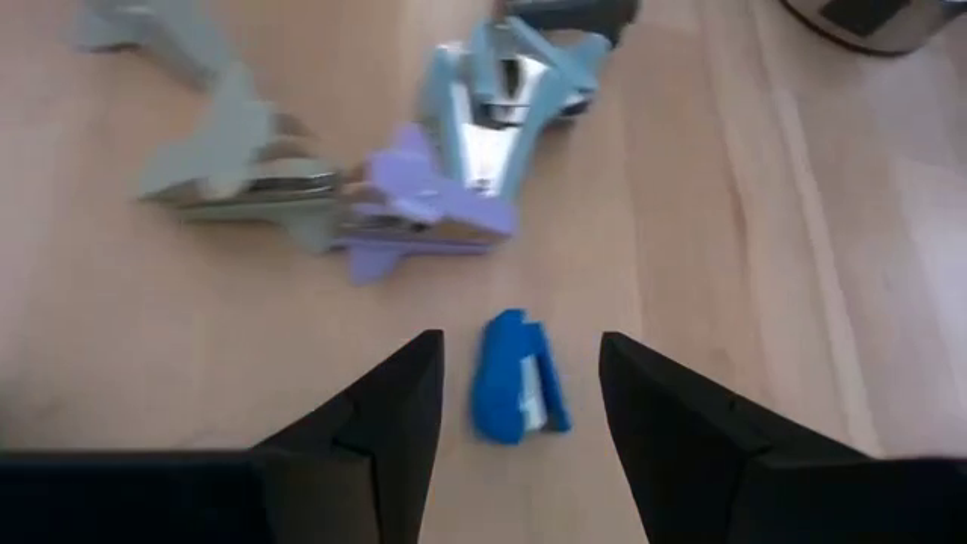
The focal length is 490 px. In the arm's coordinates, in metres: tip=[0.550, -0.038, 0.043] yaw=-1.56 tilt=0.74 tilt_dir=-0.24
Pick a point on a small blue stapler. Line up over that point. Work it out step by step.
Small blue stapler: pixel (514, 383)
Where the gripper would land: (492, 377)
Offset right in the image ≈ 0.007 m
Offset up in the image ≈ -0.001 m
Image right, in the arm's axes = (cos(yaw), sin(yaw)) = (cos(-1.56), sin(-1.56)) = (0.011, -1.000)
Image up, in the arm's axes = (-sin(yaw), cos(yaw)) = (1.000, 0.011)
Move = offset right · image right + offset up · image up = 0.007 · (0.011, -1.000) + (-0.001) · (1.000, 0.011) = (-0.001, -0.007) m
New position = tip + move = (0.550, -0.038) + (-0.001, -0.007) = (0.549, -0.045) m
Distance to move = √((-0.001)² + (-0.007)²) = 0.007 m
Already lined up (within 0.02 m)? 0.007 < 0.02, so yes
